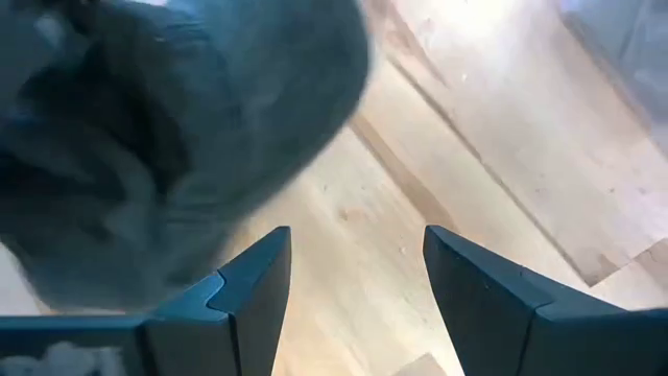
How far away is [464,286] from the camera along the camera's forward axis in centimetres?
8.3

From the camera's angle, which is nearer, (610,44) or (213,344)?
(213,344)

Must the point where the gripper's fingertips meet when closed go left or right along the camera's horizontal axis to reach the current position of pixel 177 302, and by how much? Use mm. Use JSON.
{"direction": "left", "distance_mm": 38}

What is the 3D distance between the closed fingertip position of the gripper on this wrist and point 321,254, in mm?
102

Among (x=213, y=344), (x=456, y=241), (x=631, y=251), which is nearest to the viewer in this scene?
(x=213, y=344)

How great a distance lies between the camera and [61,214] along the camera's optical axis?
0.188 meters

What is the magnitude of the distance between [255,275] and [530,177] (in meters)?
0.171

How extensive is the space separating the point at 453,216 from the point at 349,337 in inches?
3.66

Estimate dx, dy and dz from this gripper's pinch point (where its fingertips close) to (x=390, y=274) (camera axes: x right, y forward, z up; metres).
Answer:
(0.023, 0.088, -0.031)

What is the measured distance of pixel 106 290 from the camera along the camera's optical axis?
0.666 ft

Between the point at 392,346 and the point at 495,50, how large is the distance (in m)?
0.179

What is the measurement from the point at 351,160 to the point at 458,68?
0.082 metres

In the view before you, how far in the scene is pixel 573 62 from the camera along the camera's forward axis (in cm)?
18.4

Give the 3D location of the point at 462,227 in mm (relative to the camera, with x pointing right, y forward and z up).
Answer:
(73, 191, -22)

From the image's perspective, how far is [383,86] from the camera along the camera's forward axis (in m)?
0.206

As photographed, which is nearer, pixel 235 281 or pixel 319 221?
pixel 235 281

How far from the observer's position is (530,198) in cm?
18.4

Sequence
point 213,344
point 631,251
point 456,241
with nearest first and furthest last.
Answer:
point 213,344
point 456,241
point 631,251

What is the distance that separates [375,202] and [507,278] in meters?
0.132

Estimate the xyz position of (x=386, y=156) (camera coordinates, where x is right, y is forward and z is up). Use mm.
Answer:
(32, 203, 19)

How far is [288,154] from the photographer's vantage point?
0.689 feet

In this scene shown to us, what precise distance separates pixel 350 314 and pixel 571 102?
0.171m

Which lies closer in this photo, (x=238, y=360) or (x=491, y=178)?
(x=238, y=360)

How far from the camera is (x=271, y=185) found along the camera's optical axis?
0.214 m

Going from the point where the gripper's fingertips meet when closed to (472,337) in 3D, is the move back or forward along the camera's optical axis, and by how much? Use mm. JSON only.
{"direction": "back", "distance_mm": 29}

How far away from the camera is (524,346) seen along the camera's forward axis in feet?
0.205

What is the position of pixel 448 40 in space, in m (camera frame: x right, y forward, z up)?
(0.068, 0.199, 0.088)
